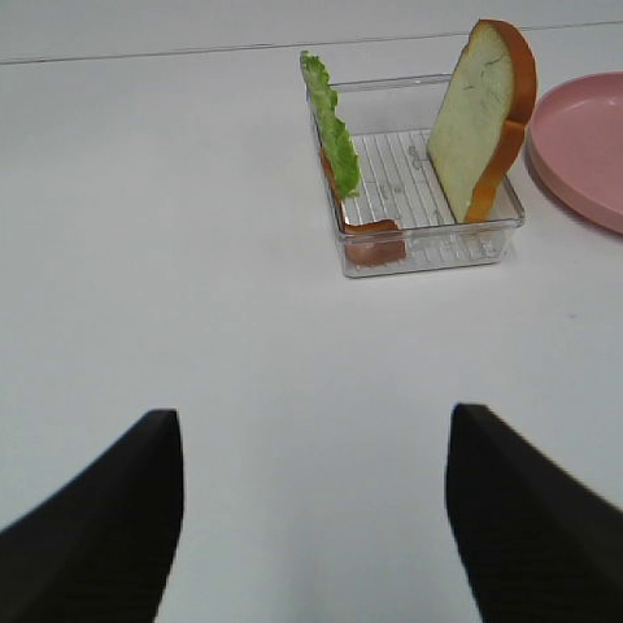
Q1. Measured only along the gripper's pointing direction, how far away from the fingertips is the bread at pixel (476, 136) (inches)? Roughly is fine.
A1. ~15 inches

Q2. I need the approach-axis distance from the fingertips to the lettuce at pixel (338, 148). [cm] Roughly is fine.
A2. ~39 centimetres

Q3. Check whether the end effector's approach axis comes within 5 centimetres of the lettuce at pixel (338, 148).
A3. yes

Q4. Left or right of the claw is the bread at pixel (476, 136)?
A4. right

